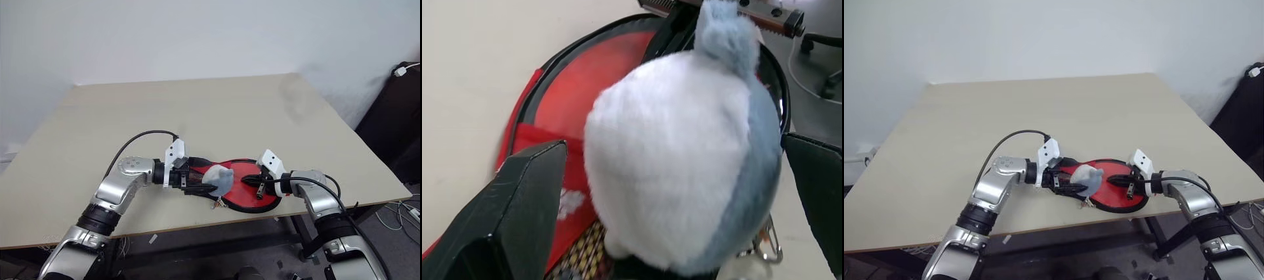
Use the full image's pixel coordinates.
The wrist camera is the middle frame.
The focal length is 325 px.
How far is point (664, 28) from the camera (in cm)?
19.0
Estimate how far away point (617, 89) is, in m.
0.090
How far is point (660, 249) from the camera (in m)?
0.086
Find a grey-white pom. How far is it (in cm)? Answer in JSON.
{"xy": [681, 159], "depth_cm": 7.9}
